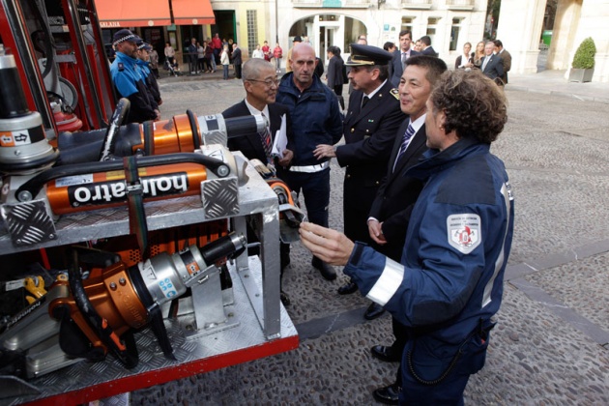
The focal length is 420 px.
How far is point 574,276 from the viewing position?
11.6 feet

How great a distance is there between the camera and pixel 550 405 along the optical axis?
2.31 metres

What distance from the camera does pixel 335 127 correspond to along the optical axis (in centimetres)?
355

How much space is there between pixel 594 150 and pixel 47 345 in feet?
27.1

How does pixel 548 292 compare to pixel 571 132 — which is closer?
pixel 548 292

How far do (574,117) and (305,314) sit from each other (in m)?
9.82

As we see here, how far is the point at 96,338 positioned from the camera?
1.21 m

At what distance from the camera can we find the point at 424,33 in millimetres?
28062

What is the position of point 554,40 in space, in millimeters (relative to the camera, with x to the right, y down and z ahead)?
(12227, -7970, 20375)

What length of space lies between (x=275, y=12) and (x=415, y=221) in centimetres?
2489

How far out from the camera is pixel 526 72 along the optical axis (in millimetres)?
19484

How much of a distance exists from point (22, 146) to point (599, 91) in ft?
54.8

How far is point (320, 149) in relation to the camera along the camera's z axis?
3.20m

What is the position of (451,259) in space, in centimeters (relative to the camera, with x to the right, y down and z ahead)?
(48, 18, 136)

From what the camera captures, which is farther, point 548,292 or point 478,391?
point 548,292

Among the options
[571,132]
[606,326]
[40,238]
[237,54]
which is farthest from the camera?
[237,54]

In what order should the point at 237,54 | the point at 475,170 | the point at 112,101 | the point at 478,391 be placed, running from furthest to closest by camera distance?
the point at 237,54
the point at 112,101
the point at 478,391
the point at 475,170

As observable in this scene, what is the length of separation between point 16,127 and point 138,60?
541cm

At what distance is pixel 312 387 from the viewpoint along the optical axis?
2.46 metres

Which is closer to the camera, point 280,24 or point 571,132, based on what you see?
point 571,132

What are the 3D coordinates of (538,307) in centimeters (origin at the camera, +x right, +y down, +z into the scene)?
(177, 79, 315)

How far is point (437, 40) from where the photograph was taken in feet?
95.1

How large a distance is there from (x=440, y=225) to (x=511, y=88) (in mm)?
16360
